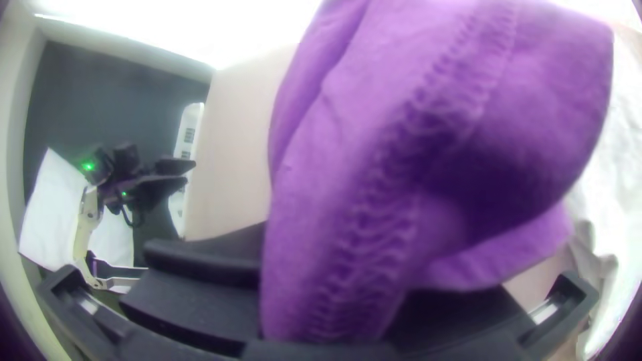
Which of the two, the spot at 255,20 or the spot at 239,220, is further from the camera? Return JSON.

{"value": "spot at 255,20"}

how far the spot at 215,170 from the spot at 229,183
(Unit: mm) Return JSON.

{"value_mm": 109}

How much distance separates the camera from the spot at 135,54? (Unit: mm) Return JSON.

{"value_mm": 951}

Work out how far the spot at 215,141 is from the camera's viewpoint. (Unit: mm) Return JSON.

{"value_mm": 629}

Distance of the spot at 229,183 from the lens? (Unit: mm) Return JSON.

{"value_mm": 521}

Let me know the depth of the spot at 215,170. (Unit: mm) Return JSON.

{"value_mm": 595}

Find the distance between the spot at 212,161 and the camera. (Unit: mm) Return JSON.

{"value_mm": 622}

Length of the straight line joining the spot at 255,20 and the spot at 212,161? (Unit: mm) Return JSON.

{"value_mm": 442}

